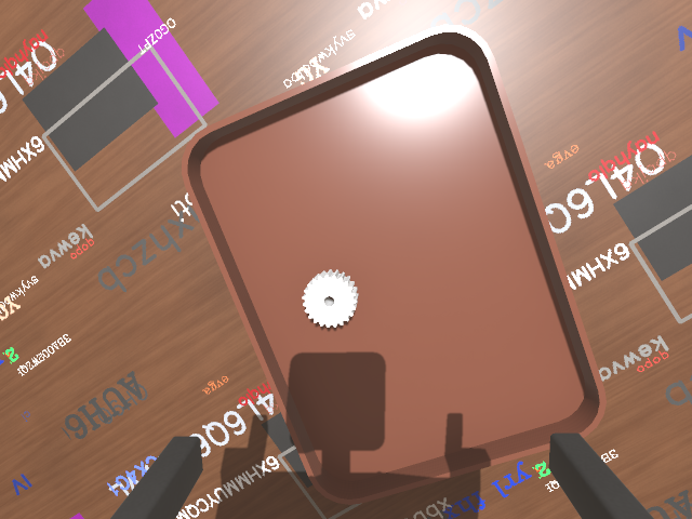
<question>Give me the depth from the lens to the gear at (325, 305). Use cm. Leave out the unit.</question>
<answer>22.7</answer>
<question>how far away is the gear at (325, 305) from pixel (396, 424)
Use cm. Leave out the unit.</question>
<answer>8.7</answer>
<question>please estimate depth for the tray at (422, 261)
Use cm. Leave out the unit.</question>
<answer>23.5</answer>
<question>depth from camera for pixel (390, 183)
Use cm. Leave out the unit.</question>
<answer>23.0</answer>
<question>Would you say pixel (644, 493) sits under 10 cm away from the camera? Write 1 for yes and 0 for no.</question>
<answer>0</answer>
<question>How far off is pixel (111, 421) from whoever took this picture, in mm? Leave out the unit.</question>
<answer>270</answer>
